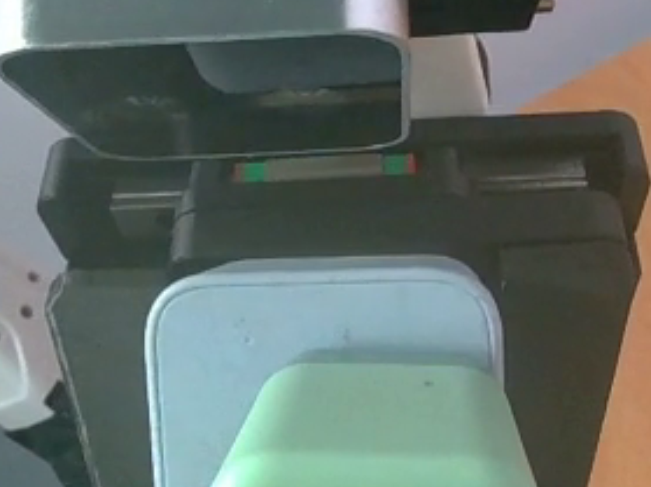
Query: When you look at this picture and think about how far things are from the camera, which would you say is nearer, the spot at pixel (318, 411) or the spot at pixel (225, 129)?
Result: Closer: the spot at pixel (318, 411)
Query: When you look at this picture and think about how far things are from the camera, which would you say is nearer, the spot at pixel (509, 54) or the spot at pixel (159, 373)?
Result: Closer: the spot at pixel (159, 373)
Query: When you look at this picture and think about how far things are from the camera, which would you say is nearer, the spot at pixel (544, 248) or the spot at pixel (523, 471)?
Result: Closer: the spot at pixel (523, 471)
